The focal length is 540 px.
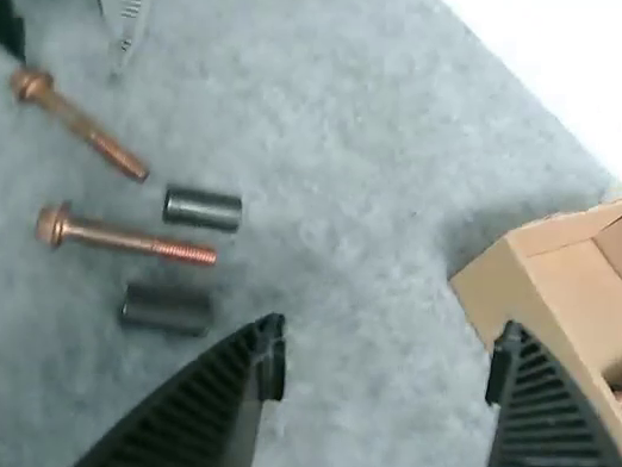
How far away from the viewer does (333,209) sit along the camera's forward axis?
28.7 cm

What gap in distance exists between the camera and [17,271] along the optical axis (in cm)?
20.8

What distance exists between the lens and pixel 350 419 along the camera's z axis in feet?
0.754

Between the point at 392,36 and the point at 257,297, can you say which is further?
the point at 392,36

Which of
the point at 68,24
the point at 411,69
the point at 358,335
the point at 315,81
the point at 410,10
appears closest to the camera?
the point at 358,335

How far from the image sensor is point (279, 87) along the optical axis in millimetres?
320

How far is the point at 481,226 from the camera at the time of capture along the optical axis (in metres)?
0.328

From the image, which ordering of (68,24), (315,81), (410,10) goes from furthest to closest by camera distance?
(410,10), (315,81), (68,24)

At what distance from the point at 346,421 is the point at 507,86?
1.040 feet

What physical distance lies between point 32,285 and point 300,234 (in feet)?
0.392

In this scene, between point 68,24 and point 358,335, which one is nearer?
point 358,335

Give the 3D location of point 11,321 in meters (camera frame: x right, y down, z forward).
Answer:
(-0.108, 0.032, 0.198)

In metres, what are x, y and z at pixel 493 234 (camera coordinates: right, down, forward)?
(0.113, 0.000, 0.330)

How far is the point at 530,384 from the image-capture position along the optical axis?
10.1 centimetres

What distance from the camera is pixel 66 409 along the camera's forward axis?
191 mm

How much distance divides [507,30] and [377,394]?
0.367 m

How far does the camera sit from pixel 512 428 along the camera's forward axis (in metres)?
0.091

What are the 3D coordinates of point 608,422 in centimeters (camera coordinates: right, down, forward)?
(13.1, 8.4, 23.6)

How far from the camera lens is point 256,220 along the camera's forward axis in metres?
0.263

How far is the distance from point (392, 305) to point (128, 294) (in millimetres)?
127

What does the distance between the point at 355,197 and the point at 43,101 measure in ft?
0.525

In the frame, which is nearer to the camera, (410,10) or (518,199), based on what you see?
(518,199)

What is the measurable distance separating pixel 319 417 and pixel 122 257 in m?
0.106
